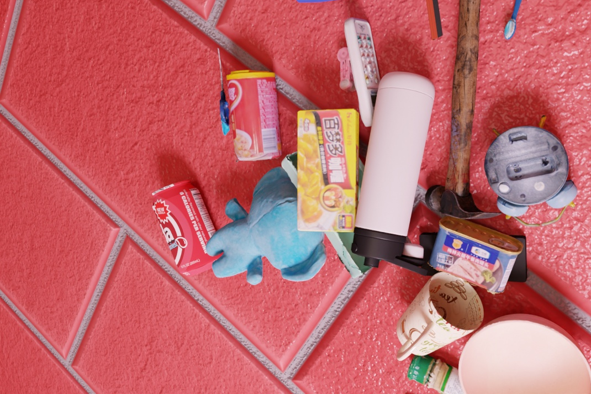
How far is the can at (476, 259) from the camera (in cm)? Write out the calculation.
Edge pixels: (435, 240), (512, 268)
Real span across the line of sight ≈ 9.9 cm
Apparent span = √((512 - 435)² + (268 - 240)²) = 82 px
Focal length ≈ 510 px
Distance from the camera = focal length · real span / apparent span = 510 · 9.9 / 82 = 61.6 cm
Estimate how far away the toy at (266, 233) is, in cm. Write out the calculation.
Edge pixels: (206, 246), (324, 246)
Real span across the line of sight ≈ 16.9 cm
Apparent span = 324 - 206 = 118 px
Distance from the camera = focal length · real span / apparent span = 510 · 16.9 / 118 = 73.0 cm
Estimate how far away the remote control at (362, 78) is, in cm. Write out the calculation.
Edge pixels: (351, 17), (371, 125)
Real span across the line of sight ≈ 13.9 cm
Apparent span = √((371 - 351)² + (125 - 17)²) = 110 px
Distance from the camera = focal length · real span / apparent span = 510 · 13.9 / 110 = 64.4 cm
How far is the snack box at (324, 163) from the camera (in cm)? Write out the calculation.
Edge pixels: (328, 109), (328, 231)
Real span across the line of sight ≈ 15.3 cm
Apparent span = 231 - 109 = 122 px
Distance from the camera = focal length · real span / apparent span = 510 · 15.3 / 122 = 64.0 cm
